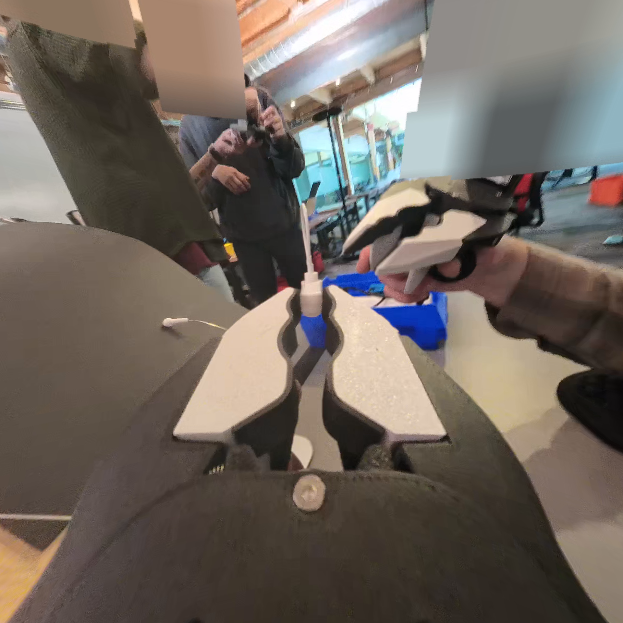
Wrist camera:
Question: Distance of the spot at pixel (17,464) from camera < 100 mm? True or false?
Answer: False.

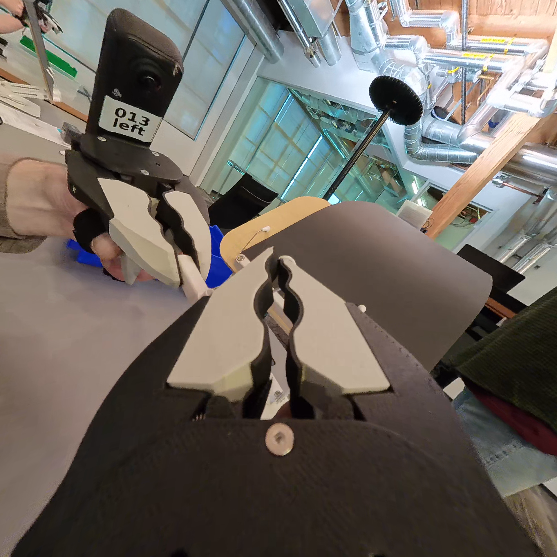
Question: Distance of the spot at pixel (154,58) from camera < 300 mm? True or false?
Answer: True.

